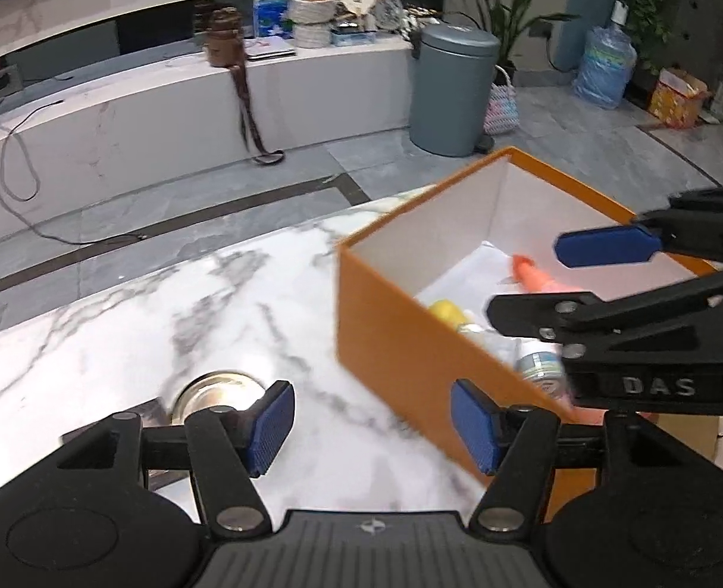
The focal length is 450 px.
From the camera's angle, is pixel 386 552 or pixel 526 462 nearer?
pixel 386 552

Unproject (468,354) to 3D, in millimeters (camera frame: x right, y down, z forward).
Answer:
(54, 31, 219)

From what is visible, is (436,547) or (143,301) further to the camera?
(143,301)

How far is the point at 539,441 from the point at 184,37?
5.009ft

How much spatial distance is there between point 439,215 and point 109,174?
111.9 centimetres

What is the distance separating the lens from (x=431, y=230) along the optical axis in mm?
343

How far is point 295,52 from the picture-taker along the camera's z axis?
46.28 inches

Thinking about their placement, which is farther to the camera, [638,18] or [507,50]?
[638,18]

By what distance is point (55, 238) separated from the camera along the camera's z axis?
3.380 ft

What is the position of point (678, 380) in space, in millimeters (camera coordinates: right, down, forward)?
(81, 23, 91)

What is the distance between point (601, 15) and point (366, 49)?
1.521 metres

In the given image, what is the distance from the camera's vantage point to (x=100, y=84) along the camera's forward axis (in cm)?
104.1

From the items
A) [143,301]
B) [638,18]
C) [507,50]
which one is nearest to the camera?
[143,301]

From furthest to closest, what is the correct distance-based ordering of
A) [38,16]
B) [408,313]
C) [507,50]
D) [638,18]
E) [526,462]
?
[638,18], [507,50], [38,16], [408,313], [526,462]

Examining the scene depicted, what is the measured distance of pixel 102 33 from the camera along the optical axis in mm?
1025

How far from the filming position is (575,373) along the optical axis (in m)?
0.121

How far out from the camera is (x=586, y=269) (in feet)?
1.214

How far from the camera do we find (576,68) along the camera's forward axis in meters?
1.963

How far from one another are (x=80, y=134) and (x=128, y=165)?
0.586 feet

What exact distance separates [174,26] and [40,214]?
71.7 centimetres

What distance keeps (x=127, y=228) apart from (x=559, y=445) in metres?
1.203

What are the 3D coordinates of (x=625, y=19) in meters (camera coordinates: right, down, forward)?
(1.295, -1.348, 1.589)

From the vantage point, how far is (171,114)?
1.069m
